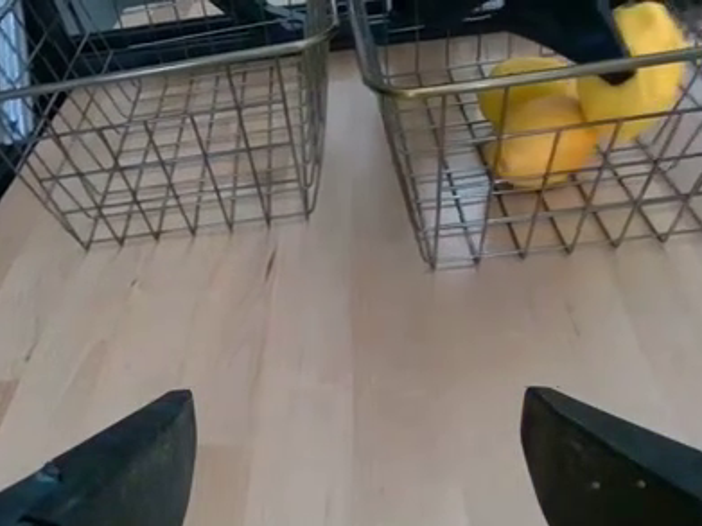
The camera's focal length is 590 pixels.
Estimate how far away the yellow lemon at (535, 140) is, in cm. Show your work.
Real span ≈ 5.5 cm
Edge pixels: (515, 106), (561, 182)
Span in the image = √((561 − 515)² + (182 − 106)²) = 89 px
Distance = focal length × real span / span in the image = 590 × 5.5 / 89 = 36.5 cm
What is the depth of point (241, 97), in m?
0.508
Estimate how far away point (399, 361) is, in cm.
29.9
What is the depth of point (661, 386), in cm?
26.7
